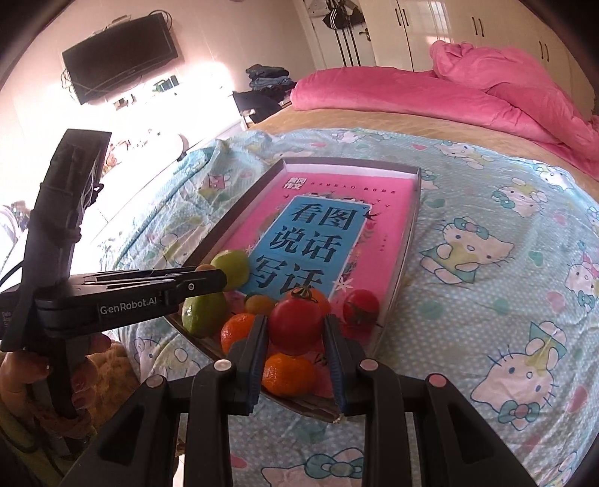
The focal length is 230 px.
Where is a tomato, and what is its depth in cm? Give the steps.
Location: (360, 306)
Edges: (342, 307), (379, 307)
Span in the image = 379 − 342 = 37 px
Actual span ≈ 2.8 cm
Depth = focal length × actual span / span in the image = 230 × 2.8 / 37 = 17.4 cm
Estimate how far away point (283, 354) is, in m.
0.15
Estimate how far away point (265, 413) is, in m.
0.16
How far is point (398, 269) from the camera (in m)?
0.20
